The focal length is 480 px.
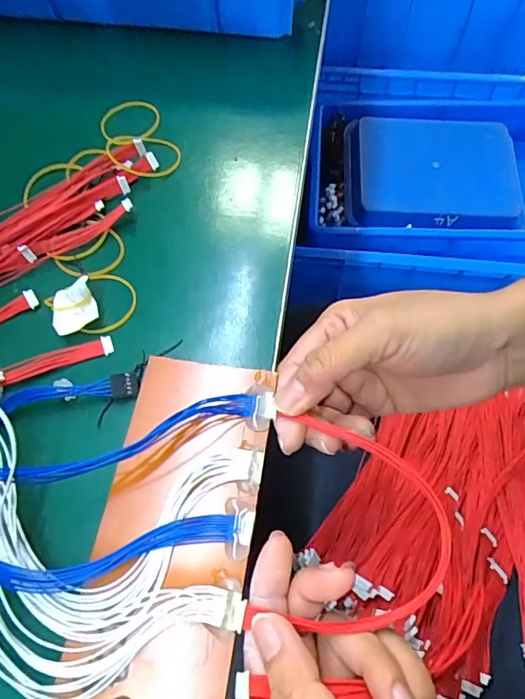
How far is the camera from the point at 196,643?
20.5cm

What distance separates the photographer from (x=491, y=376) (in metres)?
0.252

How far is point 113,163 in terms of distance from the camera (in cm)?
33.2

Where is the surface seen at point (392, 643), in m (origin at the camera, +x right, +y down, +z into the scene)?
(0.056, 0.128, 0.208)

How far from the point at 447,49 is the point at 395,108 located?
0.497 meters

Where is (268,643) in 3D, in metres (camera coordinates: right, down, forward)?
(0.002, 0.120, 0.196)

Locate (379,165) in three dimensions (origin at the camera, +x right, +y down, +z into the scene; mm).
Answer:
(180, -285, 740)

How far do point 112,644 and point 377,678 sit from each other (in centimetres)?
11.2

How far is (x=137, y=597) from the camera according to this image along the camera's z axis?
211 millimetres

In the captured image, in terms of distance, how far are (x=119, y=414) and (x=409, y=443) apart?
0.689 ft

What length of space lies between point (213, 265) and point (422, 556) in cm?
23.1

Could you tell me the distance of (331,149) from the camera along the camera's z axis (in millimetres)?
788

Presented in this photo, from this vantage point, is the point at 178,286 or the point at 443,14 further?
the point at 443,14

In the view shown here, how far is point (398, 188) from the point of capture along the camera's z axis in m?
0.722

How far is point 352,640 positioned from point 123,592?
0.337 ft

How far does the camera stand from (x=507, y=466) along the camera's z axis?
347mm

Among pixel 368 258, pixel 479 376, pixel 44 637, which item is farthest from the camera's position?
pixel 368 258

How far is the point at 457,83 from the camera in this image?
2.591ft

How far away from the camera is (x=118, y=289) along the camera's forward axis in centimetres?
29.9

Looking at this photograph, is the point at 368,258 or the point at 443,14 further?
the point at 443,14

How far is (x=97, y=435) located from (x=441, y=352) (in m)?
0.186

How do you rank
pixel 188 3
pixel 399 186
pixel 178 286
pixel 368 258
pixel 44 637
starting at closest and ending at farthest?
pixel 44 637 < pixel 178 286 < pixel 188 3 < pixel 368 258 < pixel 399 186

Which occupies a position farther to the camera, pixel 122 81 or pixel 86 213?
pixel 122 81
